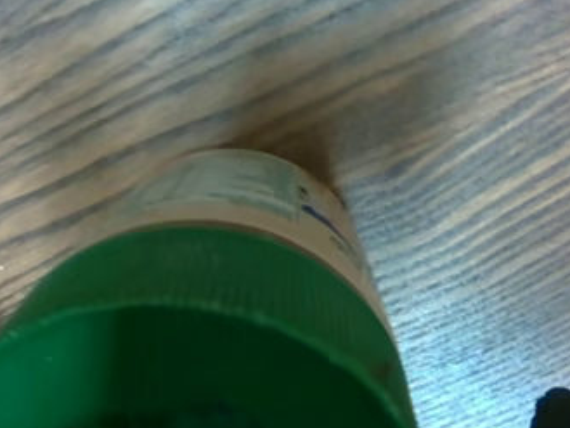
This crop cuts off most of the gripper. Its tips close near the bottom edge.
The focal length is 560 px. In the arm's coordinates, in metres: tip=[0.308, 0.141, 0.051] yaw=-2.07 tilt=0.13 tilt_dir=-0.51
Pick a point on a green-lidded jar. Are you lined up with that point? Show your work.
Green-lidded jar: pixel (182, 392)
Spot straight below the gripper: (269, 274)
Error right in the image ≈ -0.009 m
Error up in the image ≈ 0.023 m, ignoring height (the point only appears below the landing spot because of the viewpoint)
Image right, in the arm's axes = (cos(yaw), sin(yaw)) = (cos(-2.07), sin(-2.07)) = (-0.479, -0.878)
Image up, in the arm's axes = (-sin(yaw), cos(yaw)) = (0.878, -0.479)
Move = error right × image right + error up × image up = -0.009 × (-0.479, -0.878) + 0.023 × (0.878, -0.479) = (0.025, -0.003) m
Goal = tip + move = (0.308, 0.141) + (0.025, -0.003) = (0.333, 0.138) m
Length of the move = √(0.025² + (-0.003)²) = 0.025 m
Lined up (within 0.02 m)? 0.025 ≥ 0.02, so no
